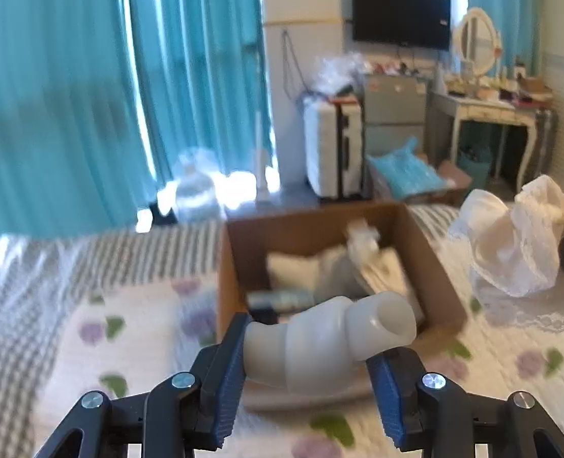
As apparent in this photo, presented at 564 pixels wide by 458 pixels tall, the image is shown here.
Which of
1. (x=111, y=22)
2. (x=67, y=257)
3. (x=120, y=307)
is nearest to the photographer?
(x=120, y=307)

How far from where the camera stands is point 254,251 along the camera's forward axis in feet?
1.239

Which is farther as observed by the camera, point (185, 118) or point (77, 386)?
point (185, 118)

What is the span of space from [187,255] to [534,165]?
8.160 feet

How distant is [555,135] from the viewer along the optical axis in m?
1.628

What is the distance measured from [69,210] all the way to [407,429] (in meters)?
1.492

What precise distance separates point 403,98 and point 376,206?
1.563m

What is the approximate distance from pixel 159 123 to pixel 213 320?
197.8 centimetres

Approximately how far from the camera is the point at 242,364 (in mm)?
97

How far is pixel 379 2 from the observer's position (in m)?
1.527

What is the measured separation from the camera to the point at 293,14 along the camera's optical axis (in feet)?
5.418

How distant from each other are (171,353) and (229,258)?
0.138 metres

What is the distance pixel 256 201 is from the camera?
208.5 centimetres

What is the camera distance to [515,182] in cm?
192.1

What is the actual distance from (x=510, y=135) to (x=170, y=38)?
256.4cm

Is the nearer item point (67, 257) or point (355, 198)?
point (67, 257)

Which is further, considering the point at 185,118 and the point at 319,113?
the point at 185,118

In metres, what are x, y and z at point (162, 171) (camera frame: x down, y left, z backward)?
(-0.421, 0.872, -2.149)

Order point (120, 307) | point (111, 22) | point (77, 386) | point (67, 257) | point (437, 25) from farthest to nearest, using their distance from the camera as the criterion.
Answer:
point (437, 25), point (111, 22), point (67, 257), point (120, 307), point (77, 386)

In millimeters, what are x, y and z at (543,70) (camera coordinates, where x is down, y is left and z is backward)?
(-1346, -2082, -1636)

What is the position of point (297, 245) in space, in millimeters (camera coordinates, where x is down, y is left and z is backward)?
(20, -19, -380)

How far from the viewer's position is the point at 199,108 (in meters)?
1.983

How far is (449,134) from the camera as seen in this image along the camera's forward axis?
1766mm
